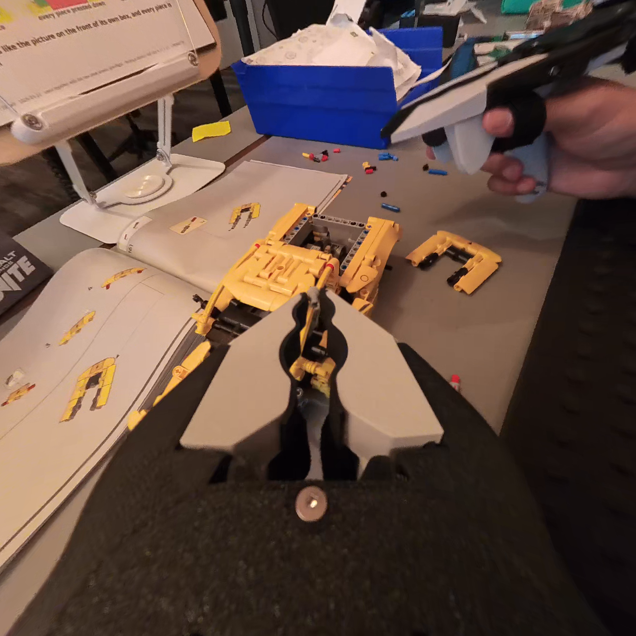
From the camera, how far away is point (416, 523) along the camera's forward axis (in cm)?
4.7

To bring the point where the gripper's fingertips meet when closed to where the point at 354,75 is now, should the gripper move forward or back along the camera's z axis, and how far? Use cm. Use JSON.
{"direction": "forward", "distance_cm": 20.5}

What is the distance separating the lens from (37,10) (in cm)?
24.0

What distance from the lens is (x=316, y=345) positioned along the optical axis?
0.176 m

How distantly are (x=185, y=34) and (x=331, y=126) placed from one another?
21.5 centimetres

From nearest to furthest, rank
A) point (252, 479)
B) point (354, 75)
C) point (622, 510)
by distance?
1. point (252, 479)
2. point (622, 510)
3. point (354, 75)

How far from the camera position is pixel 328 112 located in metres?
0.417

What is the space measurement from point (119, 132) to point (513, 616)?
329.5cm

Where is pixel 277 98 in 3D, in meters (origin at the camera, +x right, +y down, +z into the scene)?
(-0.067, -0.362, 0.440)

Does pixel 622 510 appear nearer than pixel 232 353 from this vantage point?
No

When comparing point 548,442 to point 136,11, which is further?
point 136,11

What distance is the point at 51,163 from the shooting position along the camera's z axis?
137.7cm

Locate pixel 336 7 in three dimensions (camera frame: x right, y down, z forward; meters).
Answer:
(0.032, -0.549, 0.472)

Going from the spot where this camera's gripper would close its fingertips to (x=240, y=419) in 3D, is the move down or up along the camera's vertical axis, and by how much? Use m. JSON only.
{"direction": "down", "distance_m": 0.041}

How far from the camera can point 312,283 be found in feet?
0.588

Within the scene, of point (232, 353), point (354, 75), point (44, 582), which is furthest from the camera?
point (354, 75)

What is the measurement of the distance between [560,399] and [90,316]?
0.376m

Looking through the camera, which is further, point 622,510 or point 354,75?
point 354,75

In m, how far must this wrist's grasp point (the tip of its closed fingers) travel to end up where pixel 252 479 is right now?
0.109

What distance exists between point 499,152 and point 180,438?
279 mm

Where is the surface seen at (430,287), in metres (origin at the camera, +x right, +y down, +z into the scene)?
(0.106, -0.029, 0.251)

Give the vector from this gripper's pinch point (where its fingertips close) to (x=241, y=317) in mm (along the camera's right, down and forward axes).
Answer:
(-58, 14, 48)

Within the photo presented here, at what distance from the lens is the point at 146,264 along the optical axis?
287 millimetres

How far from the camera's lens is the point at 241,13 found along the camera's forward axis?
53.8cm

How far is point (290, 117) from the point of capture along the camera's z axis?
0.456 metres

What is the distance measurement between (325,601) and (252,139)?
0.615m

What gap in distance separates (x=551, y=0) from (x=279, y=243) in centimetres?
120.9
